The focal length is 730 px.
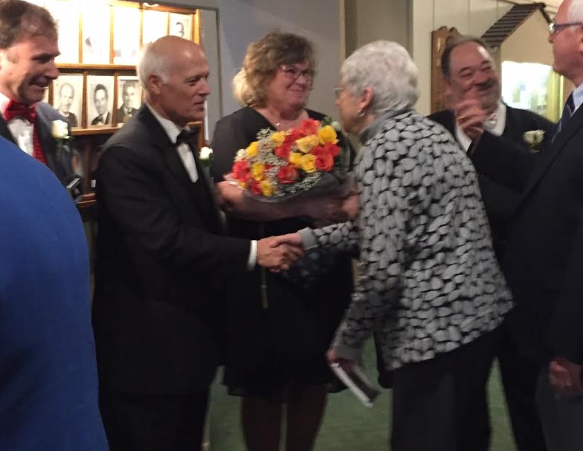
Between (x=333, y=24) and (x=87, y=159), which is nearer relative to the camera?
(x=87, y=159)

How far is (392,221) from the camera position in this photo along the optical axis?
6.60ft

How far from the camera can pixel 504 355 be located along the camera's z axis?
2.78 m

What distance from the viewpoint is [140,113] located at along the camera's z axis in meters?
2.29

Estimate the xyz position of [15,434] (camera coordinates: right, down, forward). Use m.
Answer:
(-0.36, 0.27, 0.96)

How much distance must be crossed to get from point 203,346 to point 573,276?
1.12m

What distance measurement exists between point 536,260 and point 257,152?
36.9 inches

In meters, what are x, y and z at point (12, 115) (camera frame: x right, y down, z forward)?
(-0.87, -0.34, 2.29)

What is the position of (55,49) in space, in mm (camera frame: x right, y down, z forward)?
(-746, -558, 2308)

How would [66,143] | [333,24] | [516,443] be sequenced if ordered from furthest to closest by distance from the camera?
1. [333,24]
2. [516,443]
3. [66,143]

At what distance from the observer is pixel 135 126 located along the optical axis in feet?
7.34

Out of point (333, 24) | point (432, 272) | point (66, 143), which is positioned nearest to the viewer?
point (432, 272)

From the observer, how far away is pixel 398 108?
7.13ft

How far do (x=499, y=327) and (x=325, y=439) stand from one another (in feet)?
5.22

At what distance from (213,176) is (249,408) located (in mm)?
924

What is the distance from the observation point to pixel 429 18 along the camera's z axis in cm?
657

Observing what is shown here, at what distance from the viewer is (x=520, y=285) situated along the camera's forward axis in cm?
214

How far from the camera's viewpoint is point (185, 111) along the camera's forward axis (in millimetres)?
2329

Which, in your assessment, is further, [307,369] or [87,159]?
[87,159]

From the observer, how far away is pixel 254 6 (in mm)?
5768

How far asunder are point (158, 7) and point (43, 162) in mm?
2154

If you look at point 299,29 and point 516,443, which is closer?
point 516,443

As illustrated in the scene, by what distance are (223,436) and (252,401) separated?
0.86 meters
